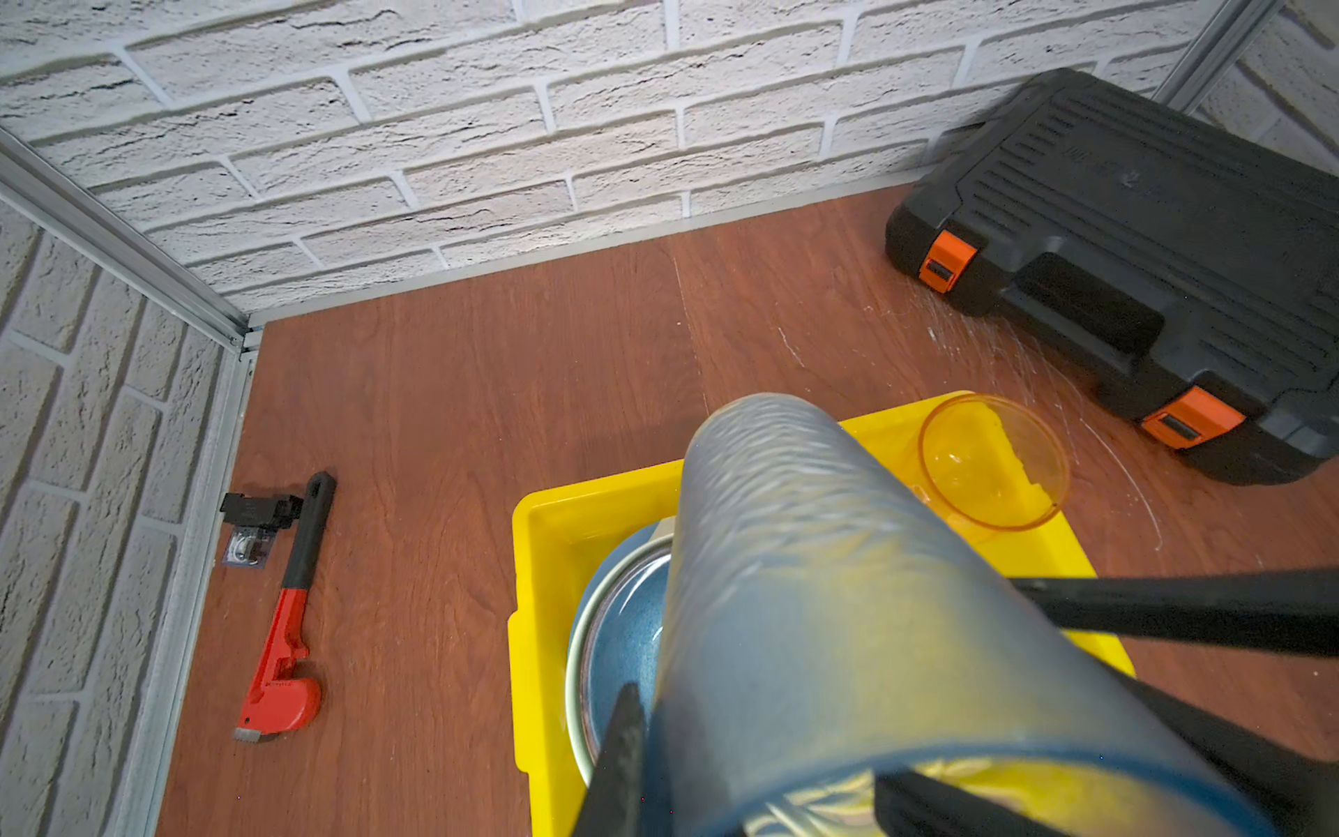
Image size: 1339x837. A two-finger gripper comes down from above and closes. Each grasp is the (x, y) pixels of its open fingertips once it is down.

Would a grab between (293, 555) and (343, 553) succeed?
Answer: No

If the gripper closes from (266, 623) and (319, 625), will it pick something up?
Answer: Yes

